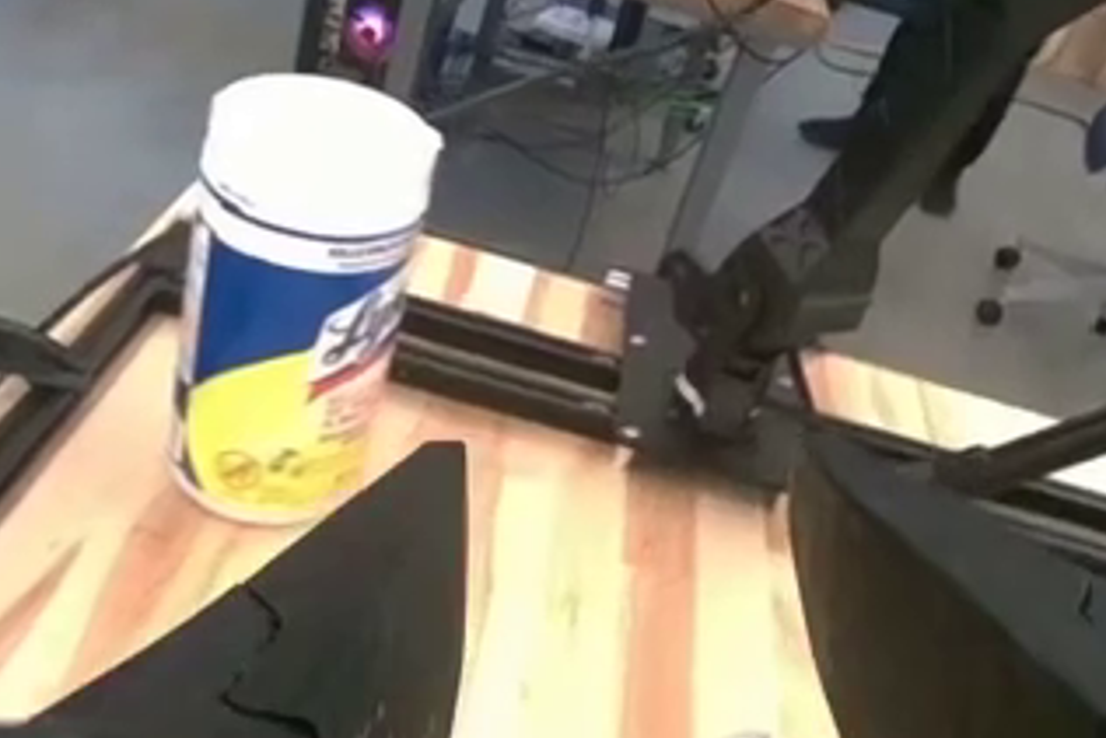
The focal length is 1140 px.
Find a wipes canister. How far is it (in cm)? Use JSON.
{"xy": [306, 299], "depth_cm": 51.6}
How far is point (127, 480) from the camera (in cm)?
59.2
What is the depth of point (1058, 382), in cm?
272.8
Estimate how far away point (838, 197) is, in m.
0.634
